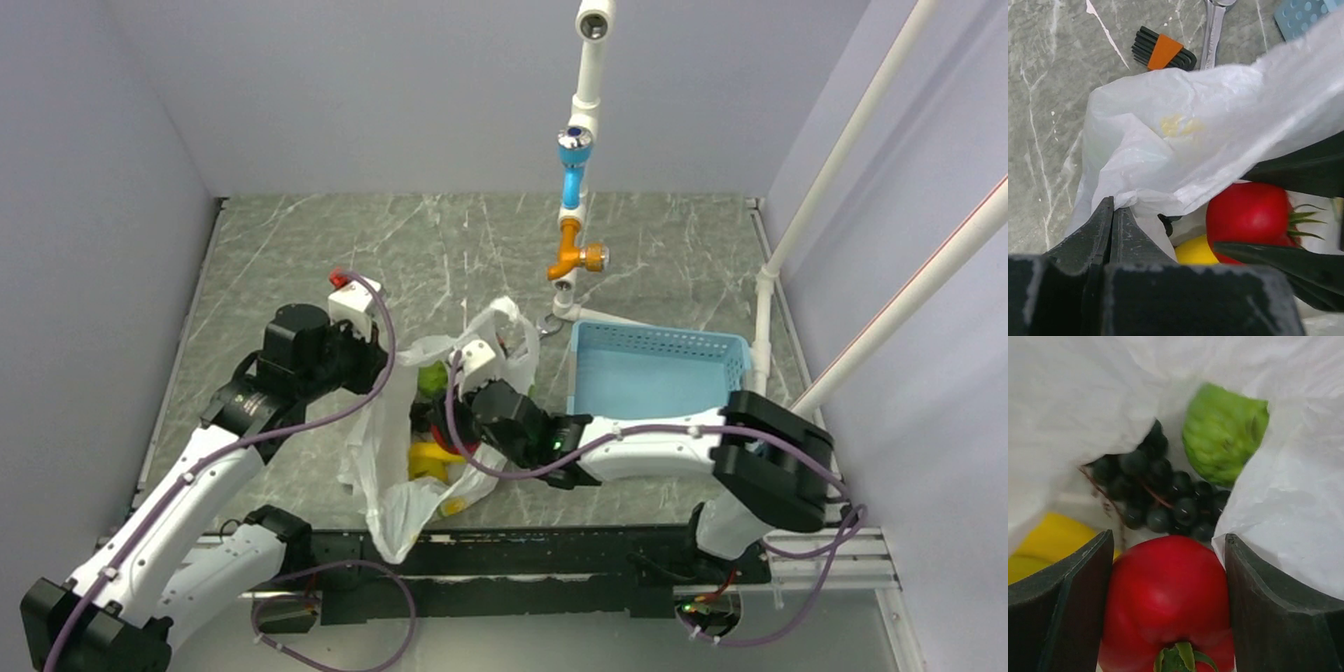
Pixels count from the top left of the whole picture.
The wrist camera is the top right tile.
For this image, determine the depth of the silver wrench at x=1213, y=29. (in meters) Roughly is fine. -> 0.38 m.
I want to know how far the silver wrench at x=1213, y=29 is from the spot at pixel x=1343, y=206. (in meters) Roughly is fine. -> 0.25 m.
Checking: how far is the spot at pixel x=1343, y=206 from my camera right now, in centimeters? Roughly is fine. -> 24 cm.
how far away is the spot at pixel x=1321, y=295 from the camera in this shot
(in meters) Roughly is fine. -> 0.19 m.
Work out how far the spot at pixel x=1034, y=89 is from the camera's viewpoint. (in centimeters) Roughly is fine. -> 31 cm.
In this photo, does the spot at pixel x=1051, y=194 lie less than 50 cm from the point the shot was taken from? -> Yep.
